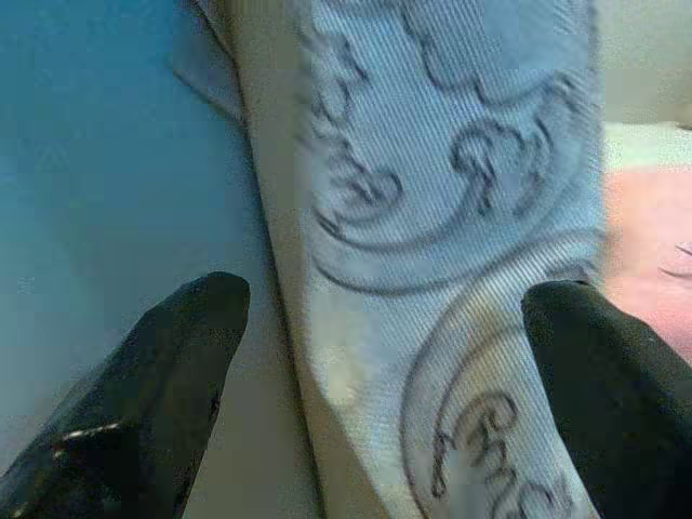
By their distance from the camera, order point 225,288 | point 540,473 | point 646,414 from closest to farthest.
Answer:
point 646,414
point 225,288
point 540,473

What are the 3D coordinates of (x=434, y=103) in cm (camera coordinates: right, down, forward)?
(2.0, -3.8, 10.6)

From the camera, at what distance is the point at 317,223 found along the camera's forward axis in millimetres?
114

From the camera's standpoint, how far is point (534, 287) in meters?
0.099

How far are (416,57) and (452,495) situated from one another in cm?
11.5

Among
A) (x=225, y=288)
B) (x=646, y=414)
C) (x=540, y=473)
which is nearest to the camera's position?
(x=646, y=414)

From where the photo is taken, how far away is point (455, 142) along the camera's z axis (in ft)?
0.358

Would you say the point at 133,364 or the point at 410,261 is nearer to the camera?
the point at 133,364

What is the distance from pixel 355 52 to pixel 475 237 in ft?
0.180

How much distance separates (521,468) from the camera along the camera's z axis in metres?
0.117

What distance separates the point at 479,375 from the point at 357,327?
1.40 inches

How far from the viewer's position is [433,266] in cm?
11.7

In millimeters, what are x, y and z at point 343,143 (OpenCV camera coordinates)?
(-2, -29, 109)

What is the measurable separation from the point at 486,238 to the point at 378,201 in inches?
1.19

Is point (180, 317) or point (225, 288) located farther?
point (225, 288)

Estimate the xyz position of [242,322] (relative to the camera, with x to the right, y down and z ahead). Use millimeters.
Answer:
(-26, 15, 106)

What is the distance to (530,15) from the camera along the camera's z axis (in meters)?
0.102

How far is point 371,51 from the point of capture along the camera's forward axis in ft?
0.332

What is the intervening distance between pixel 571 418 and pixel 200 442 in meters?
0.068

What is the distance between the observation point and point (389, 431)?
12.4 centimetres

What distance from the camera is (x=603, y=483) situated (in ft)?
0.239

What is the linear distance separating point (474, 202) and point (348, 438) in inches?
2.96

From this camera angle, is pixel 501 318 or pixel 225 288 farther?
pixel 501 318
